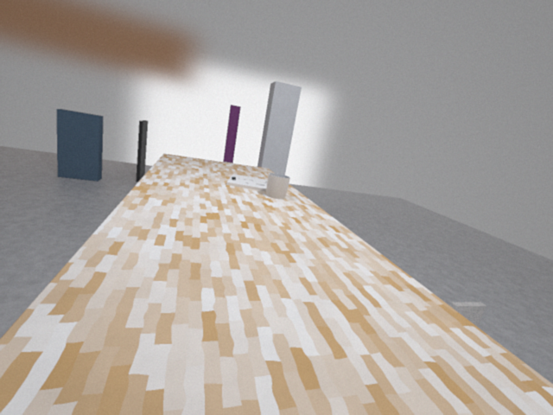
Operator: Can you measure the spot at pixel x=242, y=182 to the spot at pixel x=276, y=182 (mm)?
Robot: 176 mm.
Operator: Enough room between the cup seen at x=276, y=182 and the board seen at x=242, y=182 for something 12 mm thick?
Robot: Yep.
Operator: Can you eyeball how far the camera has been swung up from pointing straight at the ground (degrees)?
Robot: 75 deg.
